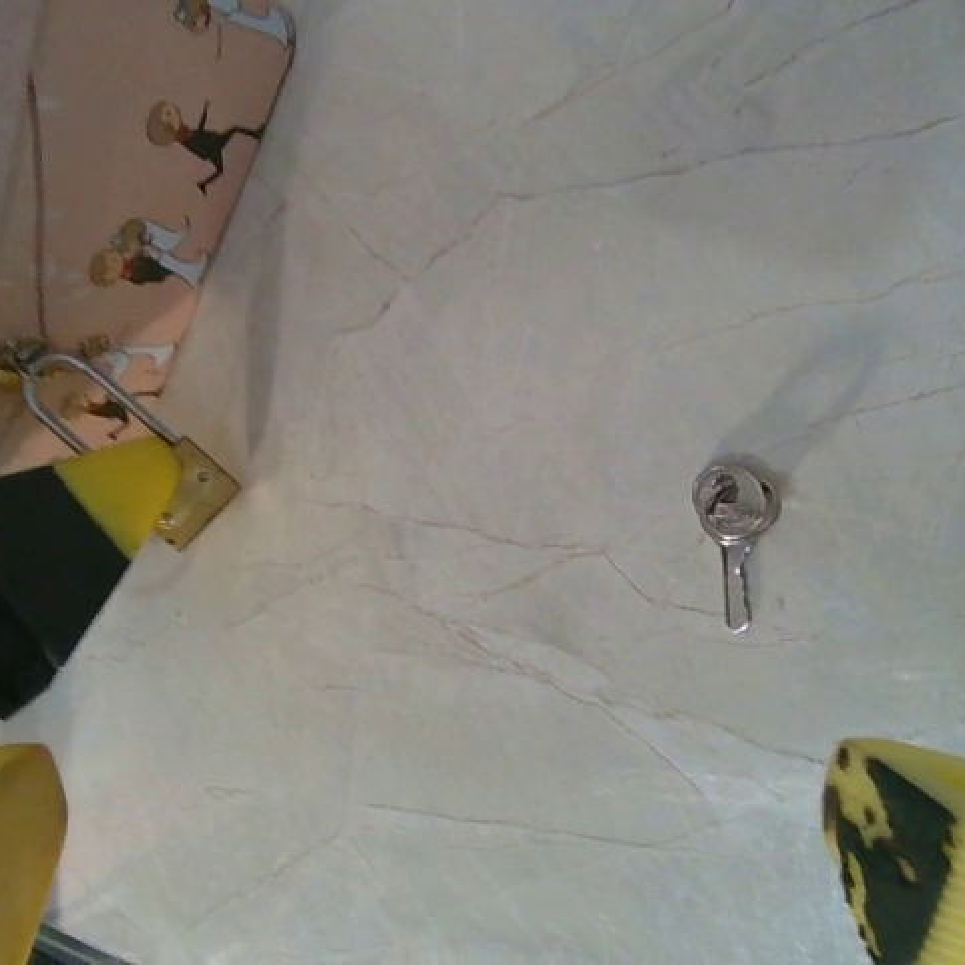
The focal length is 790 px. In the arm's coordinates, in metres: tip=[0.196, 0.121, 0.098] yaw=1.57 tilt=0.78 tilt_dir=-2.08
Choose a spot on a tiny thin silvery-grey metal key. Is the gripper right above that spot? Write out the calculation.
Tiny thin silvery-grey metal key: at (730, 531)
Spot straight below the gripper: (732, 616)
Gap right in the picture ≈ 0.000 m
Gap up in the picture ≈ 0.018 m
Picture right, in the arm's axes = (cos(yaw), sin(yaw)) = (cos(1.57), sin(1.57)) = (0.001, 1.000)
Picture up, in the arm's axes = (-sin(yaw), cos(yaw)) = (-1.000, 0.001)
Move = gap right × picture right + gap up × picture up = 0.000 × (0.001, 1.000) + 0.018 × (-1.000, 0.001) = (-0.018, 0.000) m
New position = tip + move = (0.196, 0.121) + (-0.018, 0.000) = (0.178, 0.121) m
Length of the move = √((-0.018)² + 0.000²) = 0.018 m
Lined up (within 0.02 m)? 0.018 < 0.02, so yes
